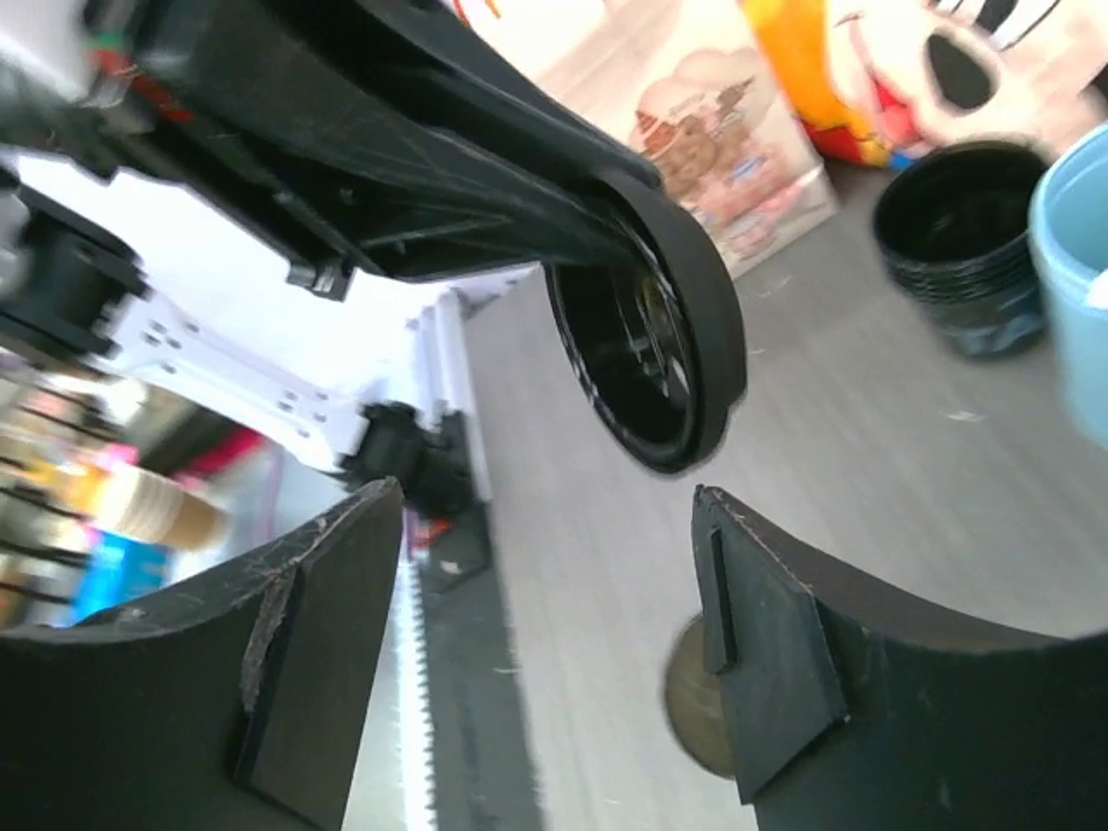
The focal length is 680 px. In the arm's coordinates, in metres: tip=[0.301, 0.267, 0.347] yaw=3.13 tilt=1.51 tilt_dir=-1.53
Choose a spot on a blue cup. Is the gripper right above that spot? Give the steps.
Blue cup: at (1070, 194)
Spot straight below the gripper: (899, 733)
Gap right in the picture: about 0.161 m
Gap up in the picture: about 0.198 m
Picture right, in the arm's axes = (cos(yaw), sin(yaw)) = (cos(3.13), sin(3.13)) = (-1.000, 0.012)
Picture up, in the arm's axes = (-sin(yaw), cos(yaw)) = (-0.012, -1.000)
Move = gap right * picture right + gap up * picture up = 0.161 * (-1.000, 0.012) + 0.198 * (-0.012, -1.000) = (-0.163, -0.196) m
Target = tip + move = (0.301, 0.267) + (-0.163, -0.196) = (0.138, 0.071) m
Distance to move = sqrt((-0.163)^2 + (-0.196)^2) = 0.255 m
Lined up (within 0.02 m)? 0.255 >= 0.02, so no
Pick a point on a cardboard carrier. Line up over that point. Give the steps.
Cardboard carrier: at (670, 77)
Spot straight below the gripper: (899, 733)
Gap right in the picture: about 0.003 m
Gap up in the picture: about 0.365 m
Picture right, in the arm's axes = (cos(yaw), sin(yaw)) = (cos(3.13), sin(3.13)) = (-1.000, 0.012)
Picture up, in the arm's axes = (-sin(yaw), cos(yaw)) = (-0.012, -1.000)
Move = gap right * picture right + gap up * picture up = 0.003 * (-1.000, 0.012) + 0.365 * (-0.012, -1.000) = (-0.007, -0.365) m
Target = tip + move = (0.301, 0.267) + (-0.007, -0.365) = (0.294, -0.098) m
Distance to move = sqrt((-0.007)^2 + (-0.365)^2) = 0.365 m
Lined up before the move (within 0.02 m)? 0.365 >= 0.02, so no
